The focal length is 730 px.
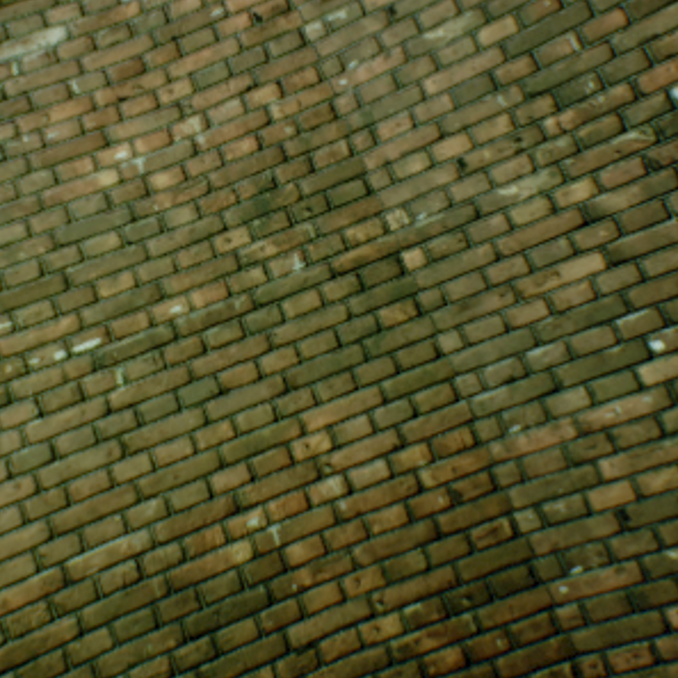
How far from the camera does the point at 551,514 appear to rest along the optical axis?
3087mm

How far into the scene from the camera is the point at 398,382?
311cm

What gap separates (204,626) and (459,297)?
5.38 ft

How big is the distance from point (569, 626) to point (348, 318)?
55.7 inches

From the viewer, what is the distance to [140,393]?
10.0 ft

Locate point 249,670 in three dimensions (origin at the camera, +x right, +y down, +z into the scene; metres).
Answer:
(-0.37, 1.24, 3.08)

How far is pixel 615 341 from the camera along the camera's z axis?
9.75ft

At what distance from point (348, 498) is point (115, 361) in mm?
1104

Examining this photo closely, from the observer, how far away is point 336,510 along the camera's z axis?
313 cm

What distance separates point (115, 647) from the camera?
2.99 metres

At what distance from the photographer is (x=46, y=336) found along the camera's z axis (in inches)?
118

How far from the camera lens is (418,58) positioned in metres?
3.00

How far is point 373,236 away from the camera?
310 cm

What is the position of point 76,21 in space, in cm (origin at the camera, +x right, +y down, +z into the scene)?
(-122, -147, 307)

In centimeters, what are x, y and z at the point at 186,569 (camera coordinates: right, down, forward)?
(-62, 88, 305)

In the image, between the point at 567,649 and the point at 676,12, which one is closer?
the point at 676,12

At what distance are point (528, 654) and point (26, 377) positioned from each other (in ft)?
7.33

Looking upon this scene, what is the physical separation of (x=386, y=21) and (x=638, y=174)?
1.19 m

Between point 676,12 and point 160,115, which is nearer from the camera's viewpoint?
point 676,12

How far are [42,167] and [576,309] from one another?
7.56ft

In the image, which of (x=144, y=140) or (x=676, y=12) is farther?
(x=144, y=140)
